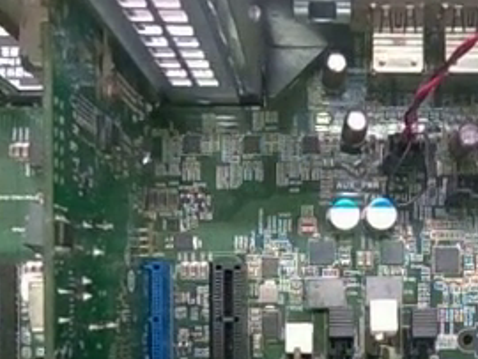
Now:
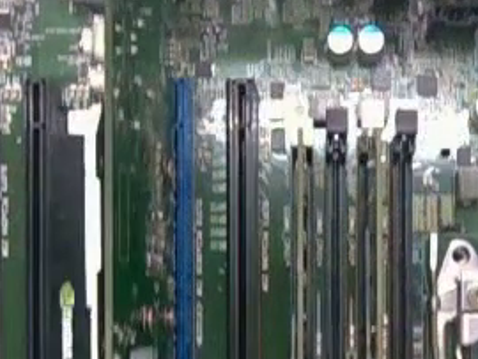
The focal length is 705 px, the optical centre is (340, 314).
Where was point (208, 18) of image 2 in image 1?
[188, 182]
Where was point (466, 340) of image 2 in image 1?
out of view
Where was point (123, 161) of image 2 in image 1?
out of view
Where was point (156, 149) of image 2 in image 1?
out of view
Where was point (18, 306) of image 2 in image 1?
out of view
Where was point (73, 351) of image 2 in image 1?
out of view
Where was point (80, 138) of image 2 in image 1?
out of view
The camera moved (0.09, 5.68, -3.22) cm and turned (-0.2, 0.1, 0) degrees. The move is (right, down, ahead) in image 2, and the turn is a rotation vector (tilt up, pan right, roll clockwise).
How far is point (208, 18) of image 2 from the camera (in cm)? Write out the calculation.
Match in image 1: (188, 182)
Lens distortion: small
Corrected for the turn = (188, 182) rotated by (0.2, -0.1, 0) degrees = (187, 179)
Shift in y = 179 - 18 = 161 px
Pixels from centre = 179 - 314 = -135 px
Depth = (focal length * move down - pixels from centre * move ahead) / shift = (705 * 5.68 - (-135) * (-3.22)) / 161 = (4004.4 - 434.7) / 161 = 3569.7 / 161 = 22.2 cm
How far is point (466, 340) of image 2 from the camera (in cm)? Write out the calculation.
Match in image 1: out of view, so can't triangulate
Estimated depth ≈ 21.5 cm
